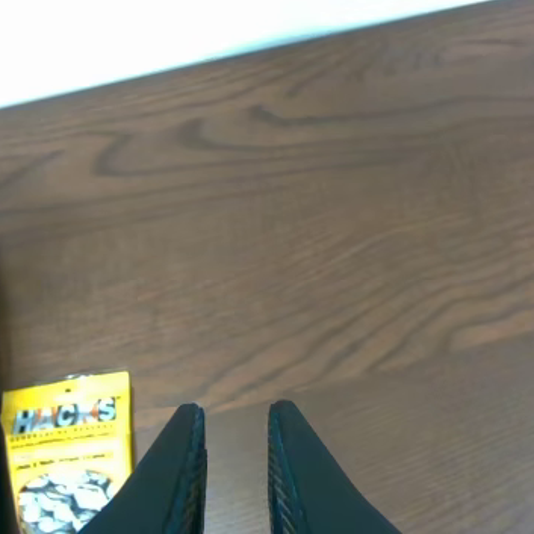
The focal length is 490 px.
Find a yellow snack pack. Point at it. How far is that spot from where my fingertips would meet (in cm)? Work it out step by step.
Where the fingertips would meet: at (229, 439), depth ≈ 9.5 cm
Yellow snack pack: at (64, 419), depth ≈ 42.2 cm
Forward = object depth - fingertip depth = 42.2 - 9.5 = 32.7 cm
Right of the fingertips ≈ -14.3 cm
Down from the fingertips ≈ 10.4 cm
Distance = sqrt(forward^2 + right^2 + down^2) = sqrt(32.7^2 + (-14.3)^2 + 10.4^2) = 37.2 cm
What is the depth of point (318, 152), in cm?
49.6
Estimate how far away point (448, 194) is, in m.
0.48
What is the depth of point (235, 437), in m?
0.43
